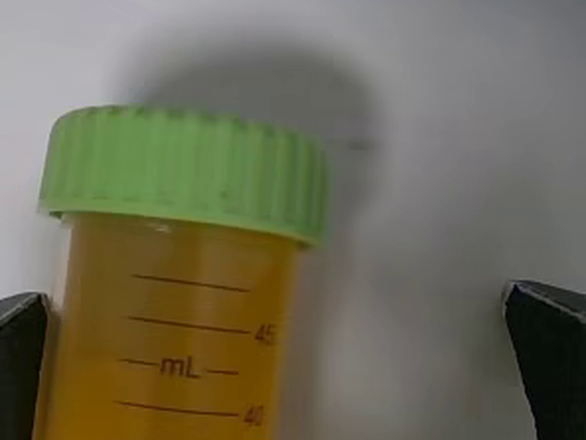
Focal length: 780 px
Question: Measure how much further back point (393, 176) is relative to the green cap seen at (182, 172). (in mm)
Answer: 27 mm.

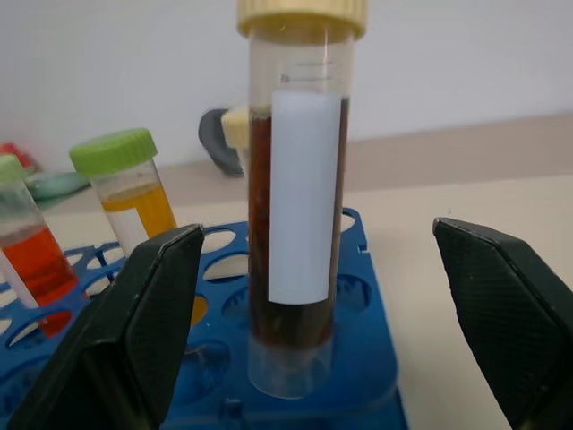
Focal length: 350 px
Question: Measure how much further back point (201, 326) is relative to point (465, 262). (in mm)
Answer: 59 mm.

